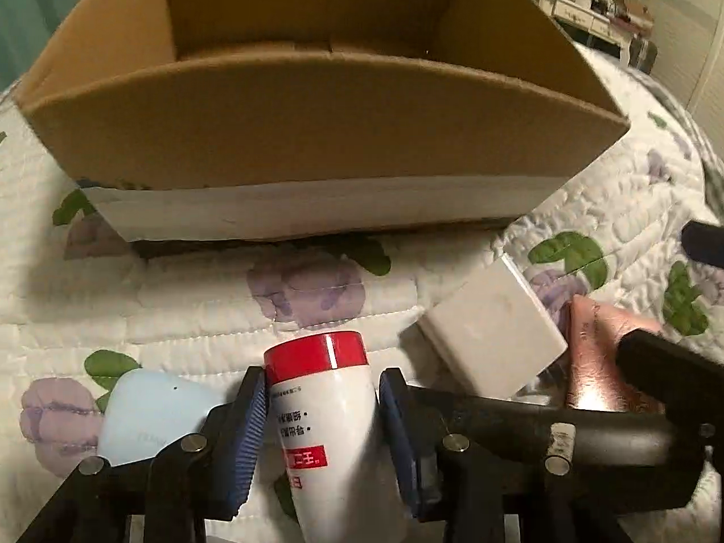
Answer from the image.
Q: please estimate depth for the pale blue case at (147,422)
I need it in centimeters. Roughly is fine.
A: ~10 centimeters
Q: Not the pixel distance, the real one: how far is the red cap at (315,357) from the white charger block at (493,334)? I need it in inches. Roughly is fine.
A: ~3 inches
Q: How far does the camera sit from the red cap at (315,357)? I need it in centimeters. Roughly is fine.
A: ~11 centimeters
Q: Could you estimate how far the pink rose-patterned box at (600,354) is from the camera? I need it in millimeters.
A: ~121 millimeters
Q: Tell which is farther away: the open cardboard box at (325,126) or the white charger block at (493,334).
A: The white charger block
